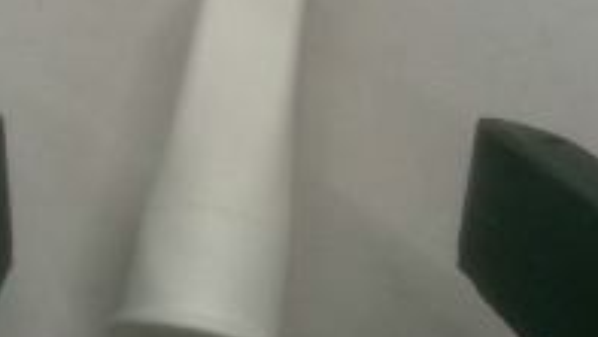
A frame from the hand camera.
Query: the depth at the tube at (226, 144)?
Result: It's roughly 10.5 cm from the lens.
Query: I'd like the distance from the camera to the spot at (201, 50).
Result: Around 11.4 cm.
Query: How far back from the lens is the spot at (210, 299)?
Result: Approximately 9.1 cm.
Query: From where this photo was taken, how far away is the spot at (204, 119)?
Result: 10.7 cm from the camera.
Query: Give me the range from the camera to the spot at (344, 296).
Result: I'd estimate 12.0 cm.
Query: What depth does the camera see the spot at (268, 171) at?
Result: The camera is 10.5 cm from the spot at (268, 171).
Query: Which has the larger depth value, the spot at (499, 299) or the spot at (28, 80)?
Result: The spot at (28, 80), it's more distant.
